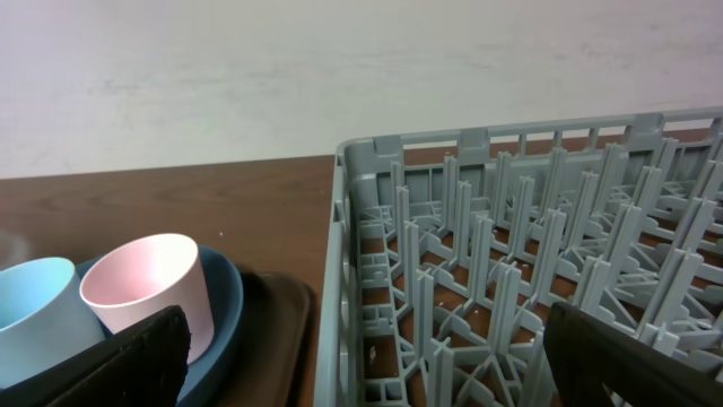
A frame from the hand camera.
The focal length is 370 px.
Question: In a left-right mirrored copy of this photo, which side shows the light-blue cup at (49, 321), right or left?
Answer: right

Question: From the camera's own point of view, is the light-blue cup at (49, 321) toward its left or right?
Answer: left

